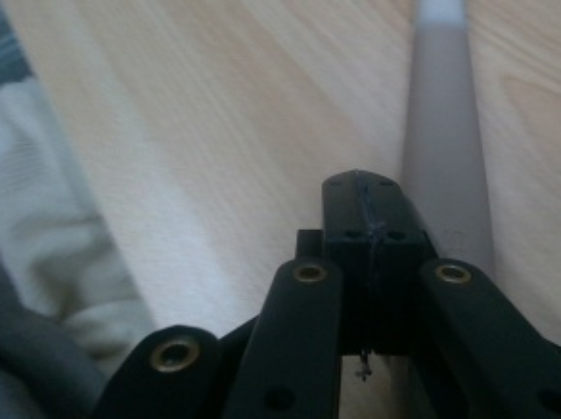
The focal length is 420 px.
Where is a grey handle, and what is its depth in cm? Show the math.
Location: (445, 111)
Edges: (407, 123), (478, 115)
Size in the image = sqrt((478 - 407)^2 + (123 - 115)^2) = 71 px
Actual size: about 2.0 cm
Distance = focal length * actual size / size in the image = 420 * 2.0 / 71 = 11.8 cm
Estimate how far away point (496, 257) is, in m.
0.107
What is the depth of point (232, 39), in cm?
14.8
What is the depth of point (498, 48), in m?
0.134
